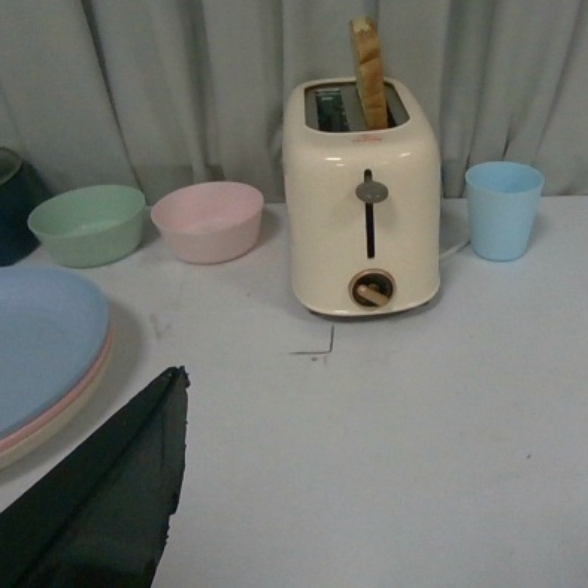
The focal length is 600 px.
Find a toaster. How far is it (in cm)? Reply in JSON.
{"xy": [361, 188], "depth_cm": 44.0}
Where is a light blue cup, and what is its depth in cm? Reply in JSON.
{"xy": [503, 188], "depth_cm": 62.1}
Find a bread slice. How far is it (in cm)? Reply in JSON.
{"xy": [364, 42], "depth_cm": 49.8}
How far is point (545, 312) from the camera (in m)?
0.534
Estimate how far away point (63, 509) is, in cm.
6.8
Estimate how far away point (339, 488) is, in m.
0.377
